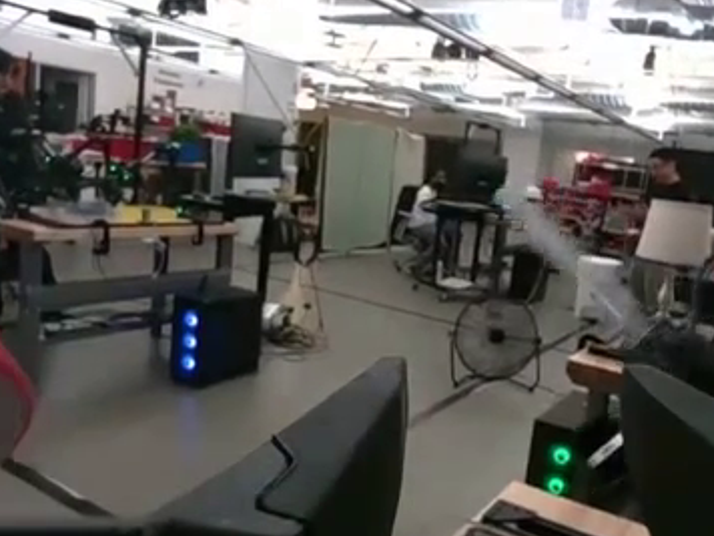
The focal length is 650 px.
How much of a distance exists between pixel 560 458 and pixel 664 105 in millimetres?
4470

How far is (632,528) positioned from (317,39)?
5.973 m

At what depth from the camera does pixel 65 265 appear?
3.925 meters

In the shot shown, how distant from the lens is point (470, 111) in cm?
626.6

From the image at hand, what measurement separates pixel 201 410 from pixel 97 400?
0.527 metres

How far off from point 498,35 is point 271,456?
628.0cm

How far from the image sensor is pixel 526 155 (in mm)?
6007

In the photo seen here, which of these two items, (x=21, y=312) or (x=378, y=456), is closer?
(x=378, y=456)

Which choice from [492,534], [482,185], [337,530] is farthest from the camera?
[482,185]

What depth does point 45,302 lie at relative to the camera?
3651 mm

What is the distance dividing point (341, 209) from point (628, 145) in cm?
276.7

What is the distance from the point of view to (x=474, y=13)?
19.080ft

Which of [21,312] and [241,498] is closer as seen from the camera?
[241,498]

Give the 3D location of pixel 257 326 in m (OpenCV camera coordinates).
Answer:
(-0.602, 0.370, 4.262)

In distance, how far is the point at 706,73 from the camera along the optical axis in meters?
5.335

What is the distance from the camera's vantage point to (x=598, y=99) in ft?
19.095

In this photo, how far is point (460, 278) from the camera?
20.177 feet

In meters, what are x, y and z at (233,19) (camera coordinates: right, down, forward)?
(-1.085, -2.267, 6.224)

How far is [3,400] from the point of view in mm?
124

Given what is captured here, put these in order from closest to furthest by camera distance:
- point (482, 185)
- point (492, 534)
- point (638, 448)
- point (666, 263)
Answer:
point (638, 448) → point (492, 534) → point (666, 263) → point (482, 185)

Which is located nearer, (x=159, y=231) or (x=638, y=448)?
(x=638, y=448)

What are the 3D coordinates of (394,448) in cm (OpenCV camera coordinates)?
(0.5, 2.5, 9.1)

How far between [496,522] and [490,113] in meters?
5.705
